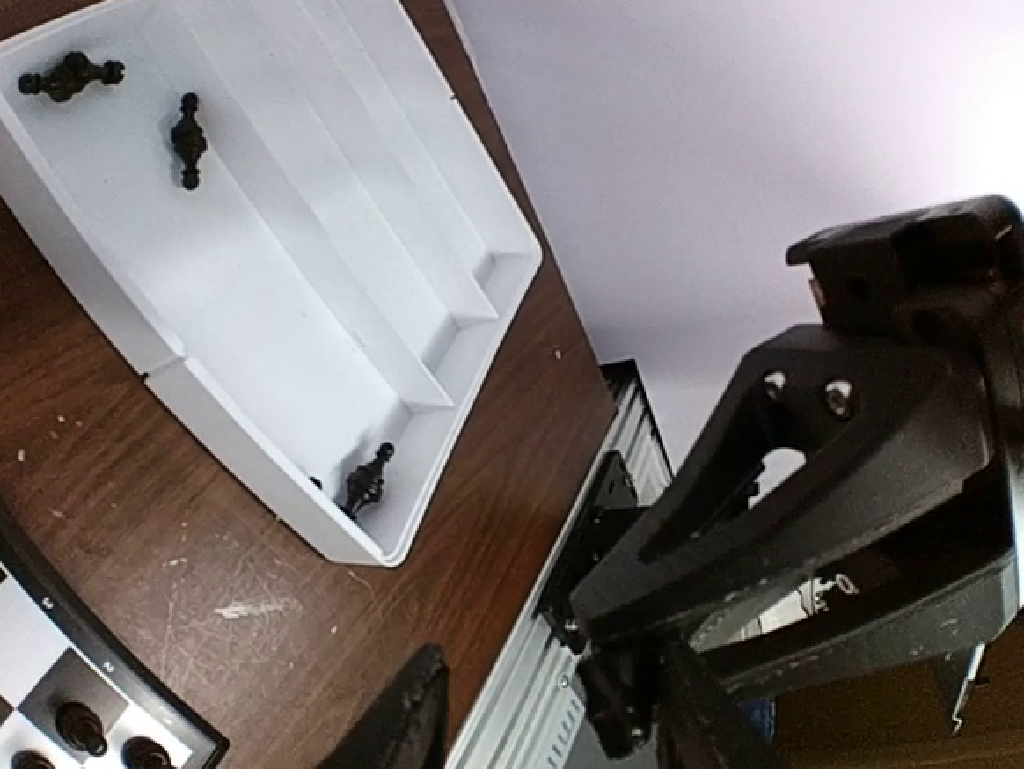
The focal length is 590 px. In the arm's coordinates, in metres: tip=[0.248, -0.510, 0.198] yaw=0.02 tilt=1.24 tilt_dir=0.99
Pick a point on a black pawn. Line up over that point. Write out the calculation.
Black pawn: at (88, 732)
Going straight down, the gripper lands at: (555, 671)
Error right in the image ≈ -0.026 m
Error up in the image ≈ -0.047 m
Image right, in the arm's axes = (cos(yaw), sin(yaw)) = (cos(0.02), sin(0.02)) = (1.000, 0.020)
Image up, in the arm's axes = (-sin(yaw), cos(yaw)) = (-0.020, 1.000)
Move = error right · image right + error up · image up = -0.026 · (1.000, 0.020) + (-0.047) · (-0.020, 1.000) = (-0.025, -0.048) m
New position = tip + move = (0.248, -0.510) + (-0.025, -0.048) = (0.223, -0.558) m
Distance to move = √((-0.025)² + (-0.048)²) = 0.054 m
Lined up before the move (within 0.02 m)? 0.054 ≥ 0.02, so no
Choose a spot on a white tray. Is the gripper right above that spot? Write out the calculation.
White tray: at (315, 303)
Going straight down, the gripper lands at: (555, 671)
Error right in the image ≈ 0.053 m, ignoring height (the point only appears left of the landing spot because of the viewpoint)
Error up in the image ≈ 0.163 m
Image right, in the arm's axes = (cos(yaw), sin(yaw)) = (cos(0.02), sin(0.02)) = (1.000, 0.020)
Image up, in the arm's axes = (-sin(yaw), cos(yaw)) = (-0.020, 1.000)
Move = error right · image right + error up · image up = 0.053 · (1.000, 0.020) + 0.163 · (-0.020, 1.000) = (0.050, 0.164) m
New position = tip + move = (0.248, -0.510) + (0.050, 0.164) = (0.298, -0.346) m
Distance to move = √(0.050² + 0.164²) = 0.171 m
Lined up (within 0.02 m)? 0.171 ≥ 0.02, so no
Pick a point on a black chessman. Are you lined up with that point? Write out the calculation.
Black chessman: at (78, 73)
Going straight down, the gripper lands at: (555, 671)
Error right in the image ≈ -0.109 m
Error up in the image ≈ 0.183 m
Image right, in the arm's axes = (cos(yaw), sin(yaw)) = (cos(0.02), sin(0.02)) = (1.000, 0.020)
Image up, in the arm's axes = (-sin(yaw), cos(yaw)) = (-0.020, 1.000)
Move = error right · image right + error up · image up = -0.109 · (1.000, 0.020) + 0.183 · (-0.020, 1.000) = (-0.113, 0.181) m
New position = tip + move = (0.248, -0.510) + (-0.113, 0.181) = (0.135, -0.329) m
Distance to move = √((-0.113)² + 0.181²) = 0.213 m
Lined up (within 0.02 m)? 0.213 ≥ 0.02, so no
